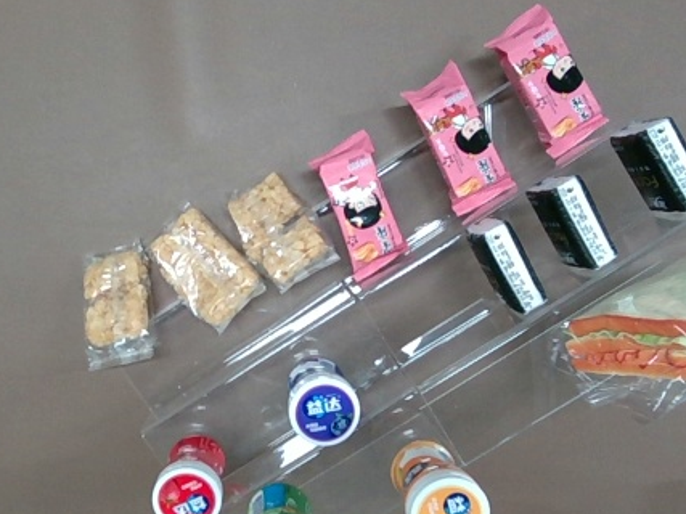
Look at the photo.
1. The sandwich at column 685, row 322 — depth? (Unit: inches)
Its depth is about 15.2 inches.
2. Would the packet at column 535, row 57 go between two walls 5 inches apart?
yes
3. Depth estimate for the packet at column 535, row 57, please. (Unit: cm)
The depth is 53.6 centimeters.
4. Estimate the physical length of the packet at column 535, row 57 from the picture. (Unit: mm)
I make the packet at column 535, row 57 about 121 millimeters.
